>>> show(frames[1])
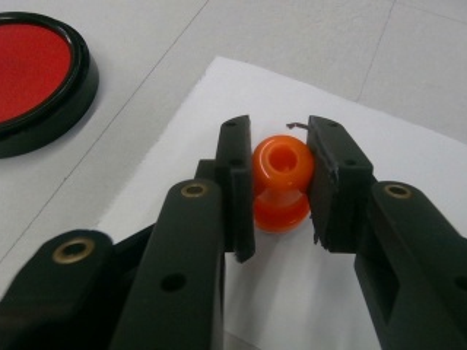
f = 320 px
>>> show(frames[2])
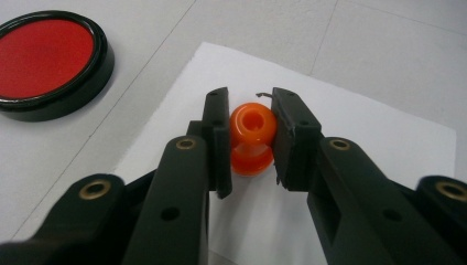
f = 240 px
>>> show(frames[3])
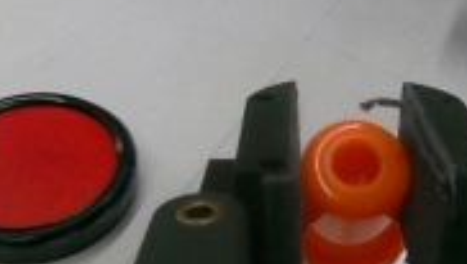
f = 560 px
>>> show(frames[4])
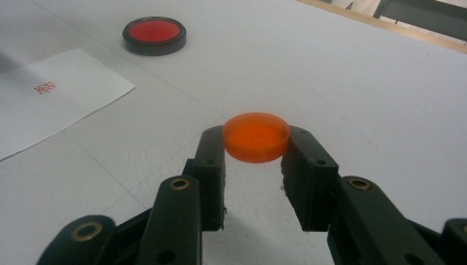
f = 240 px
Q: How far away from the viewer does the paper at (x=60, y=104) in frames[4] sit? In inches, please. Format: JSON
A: {"result_in": 7.6}
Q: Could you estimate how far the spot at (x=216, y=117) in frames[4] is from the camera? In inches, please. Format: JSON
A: {"result_in": 7.8}
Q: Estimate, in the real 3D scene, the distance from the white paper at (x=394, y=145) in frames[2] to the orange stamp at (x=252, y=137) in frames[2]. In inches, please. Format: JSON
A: {"result_in": 3.0}
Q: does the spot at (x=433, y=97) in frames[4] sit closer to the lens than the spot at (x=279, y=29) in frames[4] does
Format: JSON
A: {"result": true}
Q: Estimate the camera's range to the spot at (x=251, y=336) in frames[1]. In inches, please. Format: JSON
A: {"result_in": 3.8}
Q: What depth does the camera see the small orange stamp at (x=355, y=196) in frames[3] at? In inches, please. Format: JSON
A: {"result_in": 3.7}
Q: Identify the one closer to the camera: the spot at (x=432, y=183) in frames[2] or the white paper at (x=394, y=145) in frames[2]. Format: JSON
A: {"result": "spot at (x=432, y=183) in frames[2]"}
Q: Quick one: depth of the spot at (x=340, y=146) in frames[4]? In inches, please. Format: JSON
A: {"result_in": 7.3}
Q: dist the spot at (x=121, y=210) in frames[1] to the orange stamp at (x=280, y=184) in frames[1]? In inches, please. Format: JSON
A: {"result_in": 2.3}
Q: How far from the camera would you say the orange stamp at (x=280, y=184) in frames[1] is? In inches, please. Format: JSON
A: {"result_in": 3.8}
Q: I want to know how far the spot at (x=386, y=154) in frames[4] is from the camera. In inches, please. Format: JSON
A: {"result_in": 7.2}
